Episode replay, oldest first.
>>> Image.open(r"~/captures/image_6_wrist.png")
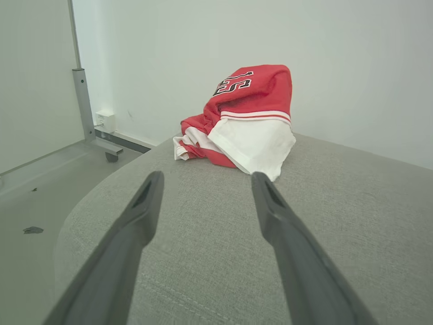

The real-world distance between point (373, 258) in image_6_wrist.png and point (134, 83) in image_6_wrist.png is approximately 94.6 centimeters.
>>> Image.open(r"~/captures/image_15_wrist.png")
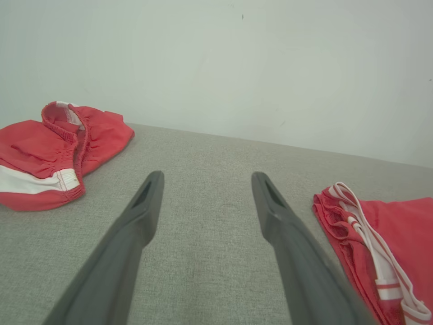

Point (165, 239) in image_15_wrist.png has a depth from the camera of 22.1 centimeters.
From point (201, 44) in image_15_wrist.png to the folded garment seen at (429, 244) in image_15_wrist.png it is 55.6 centimeters.
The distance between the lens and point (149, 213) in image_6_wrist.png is 8.0 centimeters.
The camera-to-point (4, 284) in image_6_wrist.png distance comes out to 49.6 centimeters.
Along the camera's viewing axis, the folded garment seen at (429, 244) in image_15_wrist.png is 25.0 centimeters out.
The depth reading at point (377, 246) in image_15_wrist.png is 23.3 centimeters.
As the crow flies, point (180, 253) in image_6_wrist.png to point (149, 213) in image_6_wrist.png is 18.9 centimeters.
